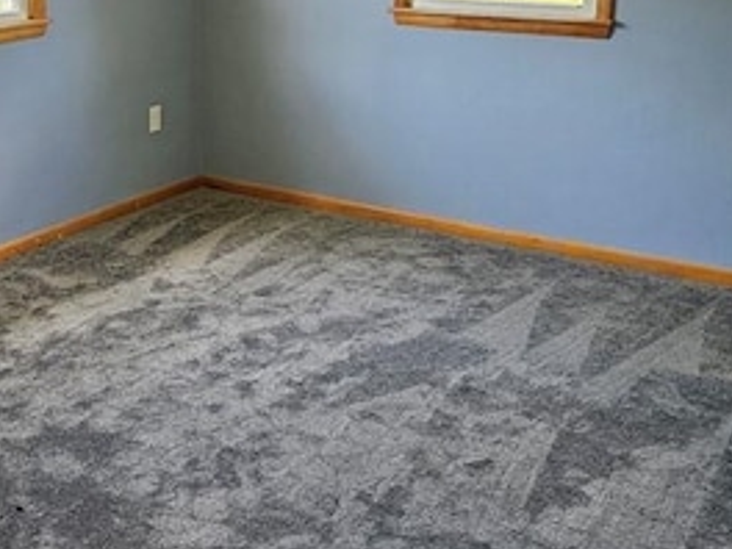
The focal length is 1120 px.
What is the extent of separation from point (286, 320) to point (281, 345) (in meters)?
0.23

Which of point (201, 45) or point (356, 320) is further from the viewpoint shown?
point (201, 45)

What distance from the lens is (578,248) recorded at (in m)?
4.97

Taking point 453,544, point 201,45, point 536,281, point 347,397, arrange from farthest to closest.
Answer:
1. point 201,45
2. point 536,281
3. point 347,397
4. point 453,544

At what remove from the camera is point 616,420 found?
3.57m

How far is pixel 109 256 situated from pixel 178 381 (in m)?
1.30

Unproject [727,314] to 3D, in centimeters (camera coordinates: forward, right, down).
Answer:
(444, 130, 13)

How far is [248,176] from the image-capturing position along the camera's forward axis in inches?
224

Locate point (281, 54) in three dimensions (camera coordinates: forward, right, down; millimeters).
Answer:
(5389, -413, -1077)

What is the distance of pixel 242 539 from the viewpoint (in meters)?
2.83

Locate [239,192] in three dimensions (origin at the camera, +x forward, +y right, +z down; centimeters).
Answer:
(572, -65, -42)

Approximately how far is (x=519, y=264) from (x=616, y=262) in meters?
0.39

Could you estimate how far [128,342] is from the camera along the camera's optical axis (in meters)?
3.92

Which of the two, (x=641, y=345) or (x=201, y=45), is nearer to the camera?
(x=641, y=345)

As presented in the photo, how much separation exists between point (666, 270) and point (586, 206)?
404 millimetres

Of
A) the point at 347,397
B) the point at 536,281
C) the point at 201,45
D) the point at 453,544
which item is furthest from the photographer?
the point at 201,45

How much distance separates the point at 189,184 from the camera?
5.75m

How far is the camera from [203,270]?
15.3 ft

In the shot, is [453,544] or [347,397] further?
[347,397]

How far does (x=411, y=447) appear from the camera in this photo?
3327mm

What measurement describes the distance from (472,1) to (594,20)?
1.80ft

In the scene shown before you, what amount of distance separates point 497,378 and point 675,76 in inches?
62.3

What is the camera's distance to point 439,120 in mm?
5106
